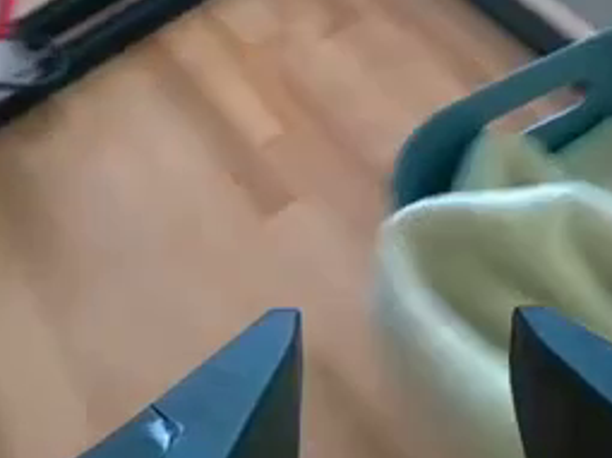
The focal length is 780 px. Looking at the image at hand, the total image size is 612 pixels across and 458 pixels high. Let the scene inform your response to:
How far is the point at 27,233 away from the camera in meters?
0.540

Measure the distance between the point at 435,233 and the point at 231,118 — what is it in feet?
0.990

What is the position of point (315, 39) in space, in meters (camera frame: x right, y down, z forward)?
(0.008, -0.139, 0.572)

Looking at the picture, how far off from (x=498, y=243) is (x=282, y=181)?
0.261m

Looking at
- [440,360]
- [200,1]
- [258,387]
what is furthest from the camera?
[200,1]

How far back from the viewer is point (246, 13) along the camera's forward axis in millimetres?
603

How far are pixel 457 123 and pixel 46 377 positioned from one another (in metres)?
0.289

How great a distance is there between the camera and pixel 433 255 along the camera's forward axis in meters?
0.275

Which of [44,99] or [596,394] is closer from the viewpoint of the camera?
[596,394]

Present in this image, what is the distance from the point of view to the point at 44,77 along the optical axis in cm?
59.0

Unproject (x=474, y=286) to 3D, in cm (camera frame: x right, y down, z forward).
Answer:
(5.8, 2.0, 26.9)

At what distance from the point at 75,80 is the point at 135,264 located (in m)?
0.182

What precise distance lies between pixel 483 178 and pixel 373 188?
143mm

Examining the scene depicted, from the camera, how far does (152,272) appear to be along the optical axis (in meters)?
0.500

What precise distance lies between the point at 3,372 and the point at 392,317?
1.012ft

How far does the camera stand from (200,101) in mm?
566

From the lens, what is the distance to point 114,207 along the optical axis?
1.752 ft

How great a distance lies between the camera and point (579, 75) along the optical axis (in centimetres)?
37.0

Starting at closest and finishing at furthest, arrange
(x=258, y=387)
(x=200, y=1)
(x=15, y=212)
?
1. (x=258, y=387)
2. (x=15, y=212)
3. (x=200, y=1)

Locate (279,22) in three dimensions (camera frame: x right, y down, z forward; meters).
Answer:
(-0.019, -0.156, 0.590)

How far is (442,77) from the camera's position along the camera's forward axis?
525 millimetres

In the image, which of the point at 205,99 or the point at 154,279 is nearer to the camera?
the point at 154,279

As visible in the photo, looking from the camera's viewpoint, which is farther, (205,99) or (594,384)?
(205,99)
